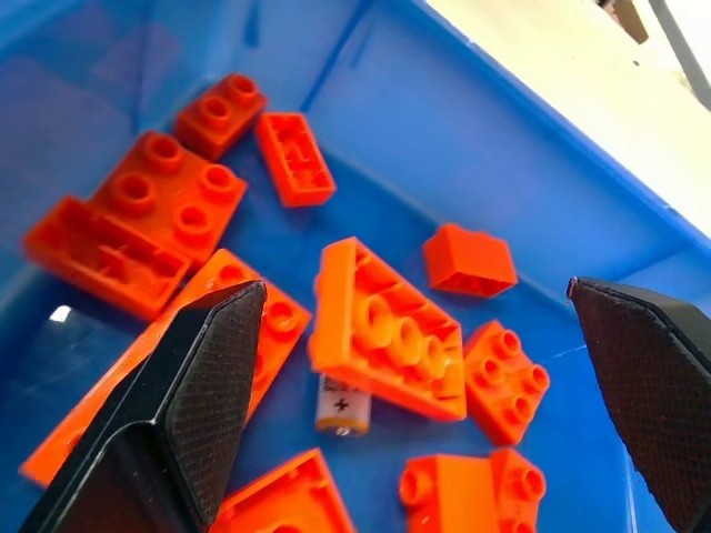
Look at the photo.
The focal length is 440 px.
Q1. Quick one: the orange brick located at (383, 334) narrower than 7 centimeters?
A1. yes

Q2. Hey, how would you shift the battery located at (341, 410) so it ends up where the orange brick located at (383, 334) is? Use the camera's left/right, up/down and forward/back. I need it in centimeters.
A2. right by 1.2 centimeters, up by 2.2 centimeters and back by 0.3 centimeters

